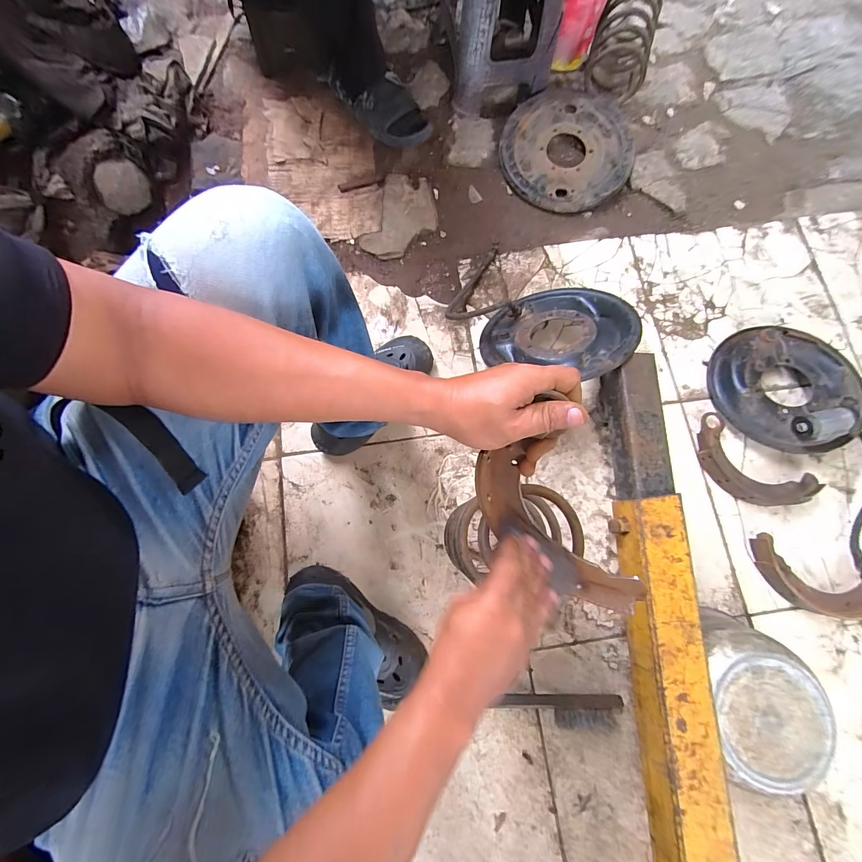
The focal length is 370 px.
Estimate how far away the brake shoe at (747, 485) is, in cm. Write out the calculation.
Edge pixels: (700, 419), (817, 494)
Physical size across the line of sight ~ 26.4 cm
Size in pixels = sqrt((817 - 700)**2 + (494 - 419)**2) = 139 px
Depth = focal length * physical size / size in pixels = 370 * 26.4 / 139 = 70.3 cm
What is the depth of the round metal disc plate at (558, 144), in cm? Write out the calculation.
Edge pixels: (498, 151), (634, 151)
Physical size across the line of sight ~ 32.2 cm
Size in pixels = 634 - 498 = 136 px
Depth = focal length * physical size / size in pixels = 370 * 32.2 / 136 = 87.6 cm
